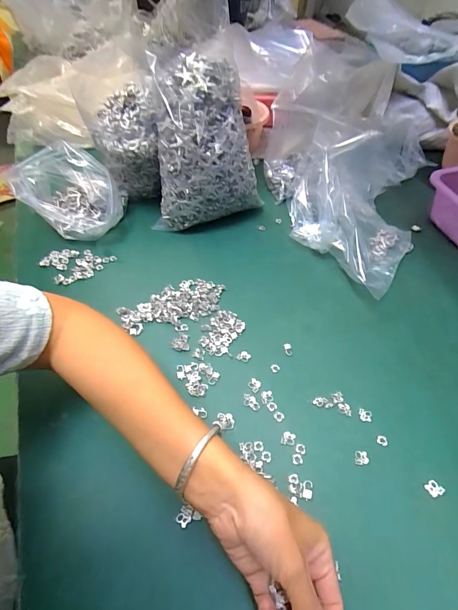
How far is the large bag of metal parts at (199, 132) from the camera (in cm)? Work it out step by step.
Opposite edges: (177, 46), (209, 222)
Real span ≈ 27.4 cm
Span in pixels = √((209 - 177)² + (222 - 46)²) = 179 px
Focal length ≈ 340 px
Distance from the camera = focal length × real span / span in pixels = 340 × 27.4 / 179 = 52.0 cm
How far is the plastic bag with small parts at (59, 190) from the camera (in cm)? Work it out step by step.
Opposite edges: (30, 156), (115, 226)
Real span ≈ 17.1 cm
Span in pixels = √((115 - 30)² + (226 - 156)²) = 110 px
Distance from the camera = focal length × real span / span in pixels = 340 × 17.1 / 110 = 52.9 cm
